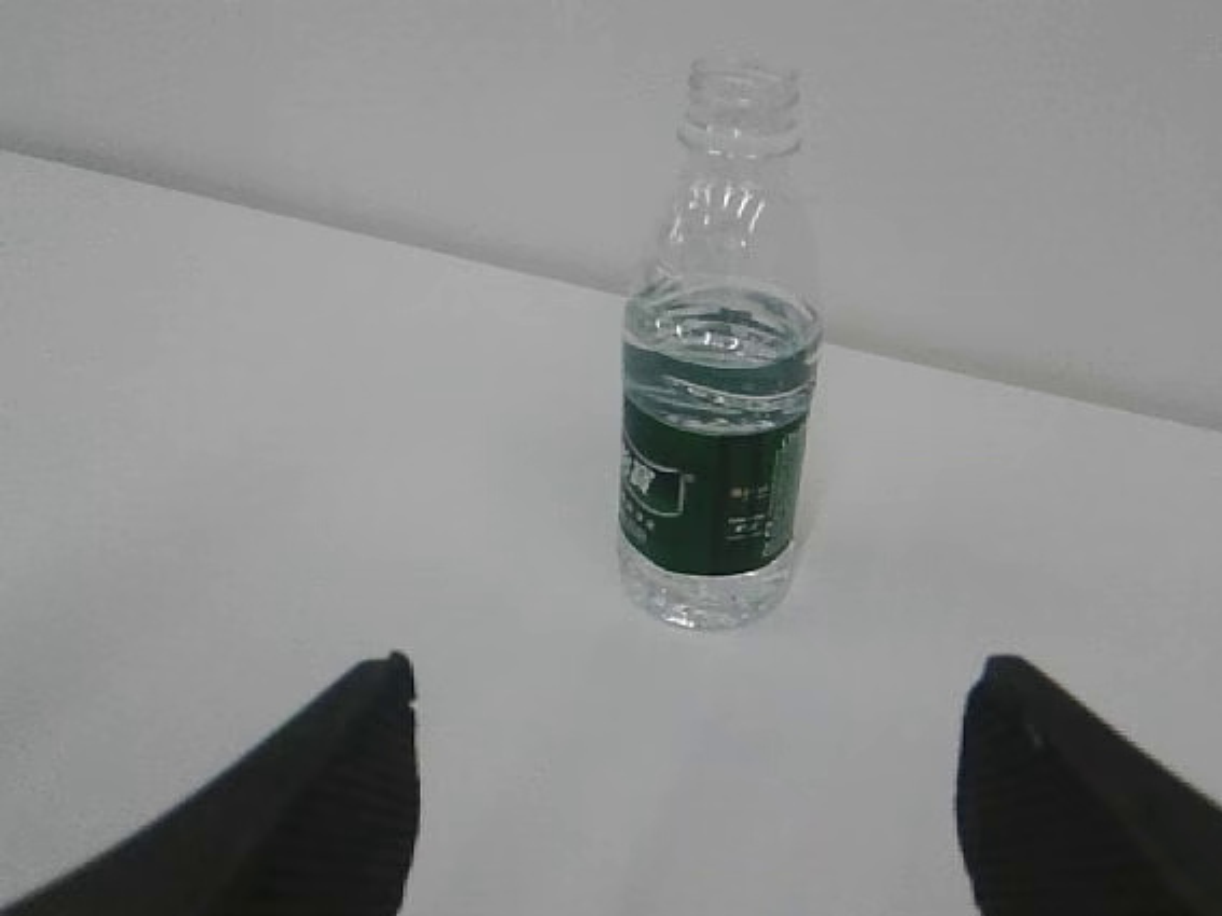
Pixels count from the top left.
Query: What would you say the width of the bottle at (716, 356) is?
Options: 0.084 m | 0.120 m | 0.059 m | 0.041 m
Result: 0.059 m
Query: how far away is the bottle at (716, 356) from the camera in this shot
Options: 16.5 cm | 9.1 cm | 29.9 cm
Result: 29.9 cm
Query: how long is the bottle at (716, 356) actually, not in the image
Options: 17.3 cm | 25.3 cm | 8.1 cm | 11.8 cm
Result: 17.3 cm
